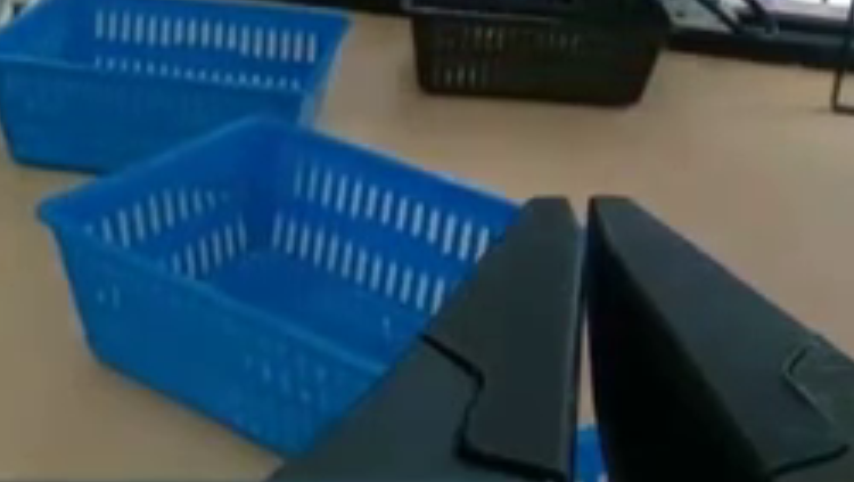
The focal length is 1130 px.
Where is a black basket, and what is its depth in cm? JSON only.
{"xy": [531, 35], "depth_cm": 62.8}
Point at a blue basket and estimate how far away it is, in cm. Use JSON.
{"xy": [189, 46], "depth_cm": 57.8}
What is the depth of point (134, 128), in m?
0.489
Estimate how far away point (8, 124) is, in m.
0.494
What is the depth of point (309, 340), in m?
0.315
